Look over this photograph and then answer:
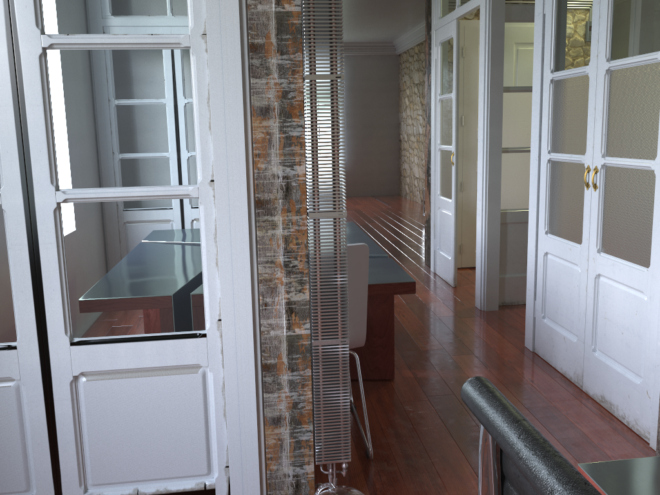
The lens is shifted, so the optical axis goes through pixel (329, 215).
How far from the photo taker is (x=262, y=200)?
1685mm

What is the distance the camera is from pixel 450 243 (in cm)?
487

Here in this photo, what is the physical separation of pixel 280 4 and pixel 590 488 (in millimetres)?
1442

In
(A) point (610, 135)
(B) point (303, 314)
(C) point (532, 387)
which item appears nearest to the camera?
(B) point (303, 314)

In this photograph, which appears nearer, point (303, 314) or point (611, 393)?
point (303, 314)

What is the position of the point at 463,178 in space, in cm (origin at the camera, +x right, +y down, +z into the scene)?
(125, -34, 532)

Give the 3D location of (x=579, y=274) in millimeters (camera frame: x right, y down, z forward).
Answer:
(1269, 298, 2899)

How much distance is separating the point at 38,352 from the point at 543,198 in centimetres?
262

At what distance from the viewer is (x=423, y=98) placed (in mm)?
9712

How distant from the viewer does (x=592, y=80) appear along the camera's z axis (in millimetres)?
2699

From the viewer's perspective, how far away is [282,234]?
1708 millimetres

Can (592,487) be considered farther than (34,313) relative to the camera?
No

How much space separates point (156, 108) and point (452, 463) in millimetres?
1763

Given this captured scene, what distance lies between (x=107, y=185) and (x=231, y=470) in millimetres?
968

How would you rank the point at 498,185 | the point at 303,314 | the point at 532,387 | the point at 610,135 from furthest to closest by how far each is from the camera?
the point at 498,185 → the point at 532,387 → the point at 610,135 → the point at 303,314

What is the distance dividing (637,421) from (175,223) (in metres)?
2.13

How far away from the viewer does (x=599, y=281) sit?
274 centimetres

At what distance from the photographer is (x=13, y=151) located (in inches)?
63.1

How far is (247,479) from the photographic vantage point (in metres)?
1.82

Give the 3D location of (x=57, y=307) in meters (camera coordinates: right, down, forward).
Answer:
(-0.80, 0.27, 1.68)

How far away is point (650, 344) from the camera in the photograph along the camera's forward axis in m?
2.37

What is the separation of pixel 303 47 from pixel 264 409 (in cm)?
111

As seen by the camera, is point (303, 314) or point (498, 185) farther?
point (498, 185)
